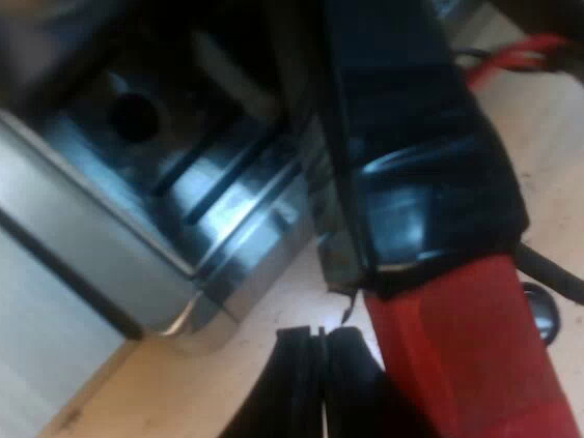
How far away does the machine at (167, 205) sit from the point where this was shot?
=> Around 0.222 m.
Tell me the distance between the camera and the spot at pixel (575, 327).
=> Around 0.297 m.
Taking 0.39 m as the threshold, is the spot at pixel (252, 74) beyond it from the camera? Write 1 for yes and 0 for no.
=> 0
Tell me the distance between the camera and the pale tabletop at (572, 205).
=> Around 0.309 m.
